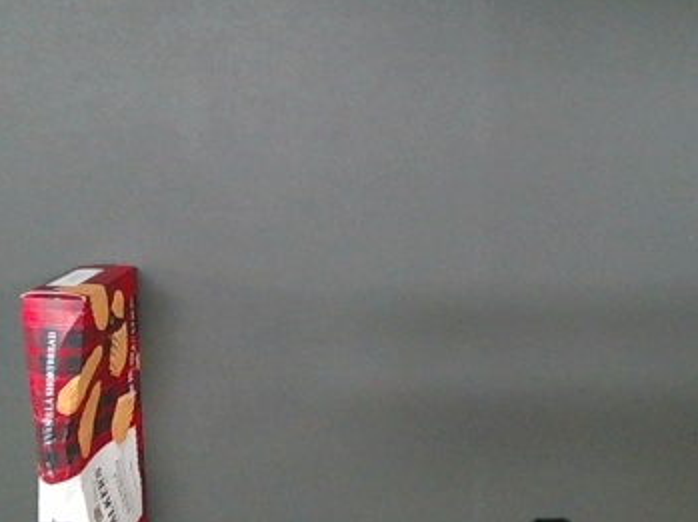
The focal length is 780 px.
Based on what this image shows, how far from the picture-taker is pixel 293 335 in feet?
1.810

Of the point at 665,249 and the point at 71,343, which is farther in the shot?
the point at 665,249

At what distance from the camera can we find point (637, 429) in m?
0.562

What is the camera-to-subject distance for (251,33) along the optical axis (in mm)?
522

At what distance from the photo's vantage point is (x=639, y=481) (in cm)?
56.8

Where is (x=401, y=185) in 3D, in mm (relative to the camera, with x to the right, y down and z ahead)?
(36, -52, 537)

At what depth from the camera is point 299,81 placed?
1.729ft

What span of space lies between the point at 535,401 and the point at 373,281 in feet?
0.483

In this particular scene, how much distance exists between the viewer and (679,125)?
53.3cm

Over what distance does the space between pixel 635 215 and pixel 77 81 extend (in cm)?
39.4

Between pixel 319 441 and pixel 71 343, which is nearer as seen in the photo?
pixel 71 343

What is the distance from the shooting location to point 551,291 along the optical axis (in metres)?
0.548

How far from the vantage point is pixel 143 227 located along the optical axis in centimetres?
53.9

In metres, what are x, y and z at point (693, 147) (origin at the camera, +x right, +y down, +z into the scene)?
(0.238, -0.079, 0.535)

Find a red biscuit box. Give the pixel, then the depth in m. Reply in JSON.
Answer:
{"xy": [87, 413], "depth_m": 0.471}

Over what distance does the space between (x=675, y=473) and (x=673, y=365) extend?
3.26 inches

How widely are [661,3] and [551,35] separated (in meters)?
0.077

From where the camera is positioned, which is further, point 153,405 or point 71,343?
point 153,405
